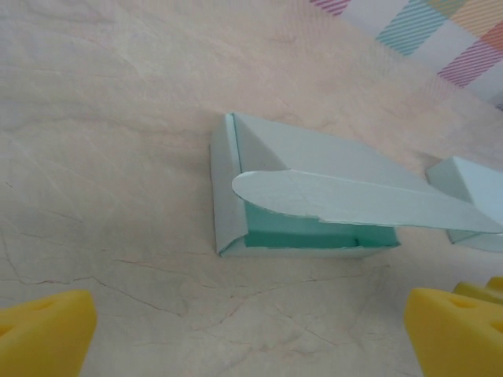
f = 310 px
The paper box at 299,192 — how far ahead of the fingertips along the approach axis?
Around 6.3 cm to go.
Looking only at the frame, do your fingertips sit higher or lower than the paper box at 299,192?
In the frame, the fingertips appear lower than the paper box at 299,192.
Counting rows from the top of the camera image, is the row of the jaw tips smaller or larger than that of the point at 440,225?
The row number is larger for the jaw tips.
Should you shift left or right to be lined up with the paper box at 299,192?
Easy: right.
